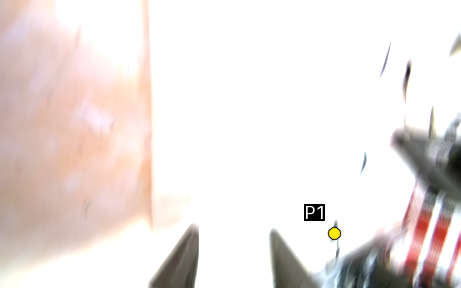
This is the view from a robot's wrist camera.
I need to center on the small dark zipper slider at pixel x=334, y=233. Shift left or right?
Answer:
Right
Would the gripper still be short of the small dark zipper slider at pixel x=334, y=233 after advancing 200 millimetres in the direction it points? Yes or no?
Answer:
No
